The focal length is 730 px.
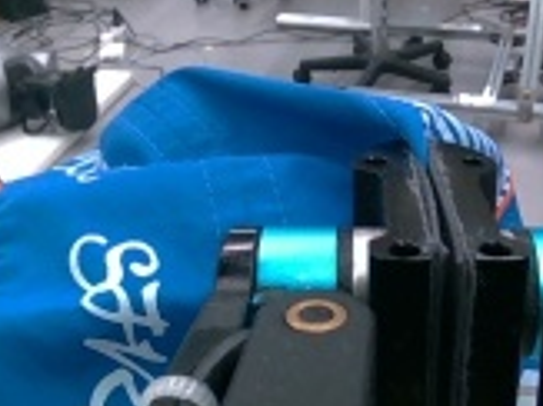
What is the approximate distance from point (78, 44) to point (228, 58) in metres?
0.610

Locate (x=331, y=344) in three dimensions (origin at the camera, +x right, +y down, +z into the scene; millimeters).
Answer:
(6, 13, 68)

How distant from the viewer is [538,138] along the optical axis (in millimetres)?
1833

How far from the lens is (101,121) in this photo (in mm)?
2180

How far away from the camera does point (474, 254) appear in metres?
0.082

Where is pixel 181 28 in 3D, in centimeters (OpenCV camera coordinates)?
(-33.8, -67.6, 280.9)

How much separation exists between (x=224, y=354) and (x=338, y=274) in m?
0.019

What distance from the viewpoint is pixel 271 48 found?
2.563 meters

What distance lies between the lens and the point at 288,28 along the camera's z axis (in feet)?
8.928

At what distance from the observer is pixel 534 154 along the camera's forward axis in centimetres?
176.1

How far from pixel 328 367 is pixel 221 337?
16mm

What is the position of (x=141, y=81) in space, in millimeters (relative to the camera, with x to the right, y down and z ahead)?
(-417, -400, 2409)

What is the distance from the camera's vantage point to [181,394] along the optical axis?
67mm

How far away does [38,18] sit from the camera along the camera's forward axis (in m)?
3.030

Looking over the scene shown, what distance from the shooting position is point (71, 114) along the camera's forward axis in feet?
6.723
